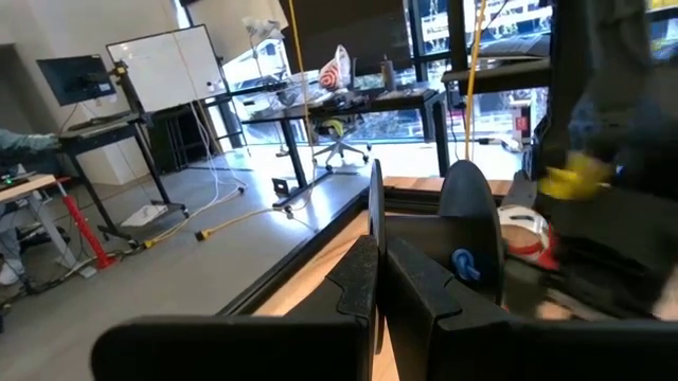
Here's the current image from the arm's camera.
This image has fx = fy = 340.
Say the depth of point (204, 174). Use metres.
Point (204, 174) lies at roughly 4.430 metres from the camera.
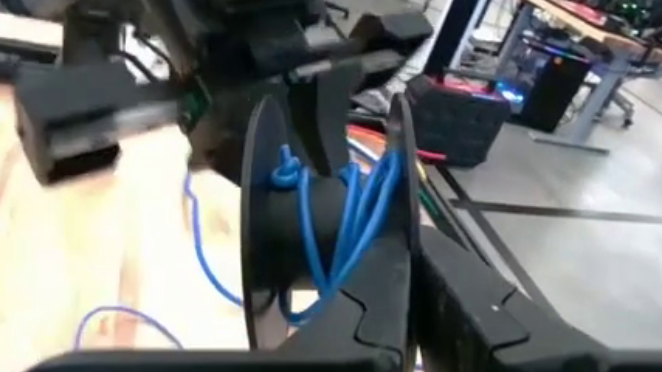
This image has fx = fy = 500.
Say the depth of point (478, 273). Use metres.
Point (478, 273) lies at roughly 0.079 metres from the camera.
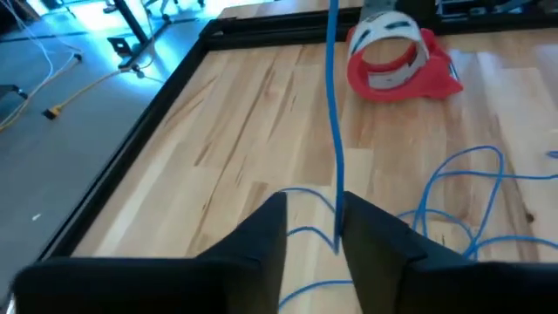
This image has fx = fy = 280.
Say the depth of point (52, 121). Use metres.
Point (52, 121) lies at roughly 2.126 metres from the camera.
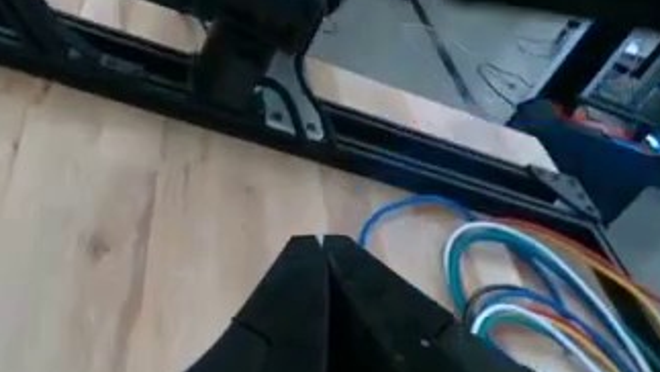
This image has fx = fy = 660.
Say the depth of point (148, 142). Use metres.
Point (148, 142) lies at roughly 0.473 metres from the camera.
